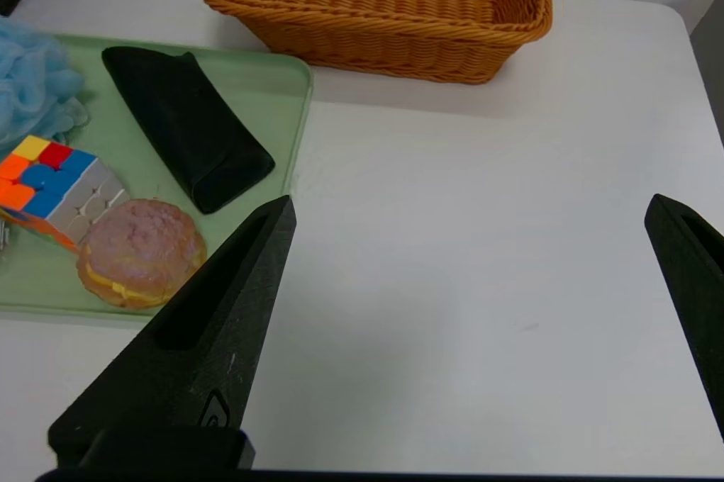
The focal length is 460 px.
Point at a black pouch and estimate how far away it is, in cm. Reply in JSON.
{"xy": [215, 158], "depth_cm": 34.8}
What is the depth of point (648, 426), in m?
0.315
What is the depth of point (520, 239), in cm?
37.8
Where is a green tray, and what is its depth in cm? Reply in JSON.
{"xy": [263, 80], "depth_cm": 43.7}
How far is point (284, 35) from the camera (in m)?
0.412
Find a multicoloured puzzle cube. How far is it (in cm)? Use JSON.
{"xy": [52, 188], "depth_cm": 30.4}
